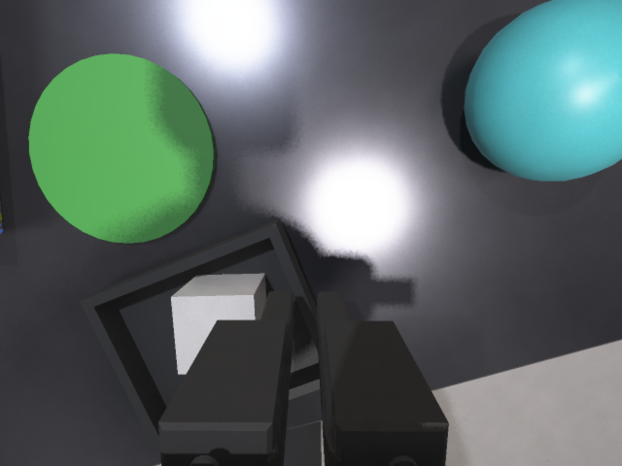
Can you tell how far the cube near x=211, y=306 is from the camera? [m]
approximately 0.161 m

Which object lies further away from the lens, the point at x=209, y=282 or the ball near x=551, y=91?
the point at x=209, y=282

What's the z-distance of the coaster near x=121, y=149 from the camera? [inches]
approximately 7.3 in

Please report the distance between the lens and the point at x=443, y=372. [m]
approximately 0.204 m

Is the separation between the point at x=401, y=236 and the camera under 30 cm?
yes

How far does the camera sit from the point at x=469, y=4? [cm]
approximately 17.6 cm

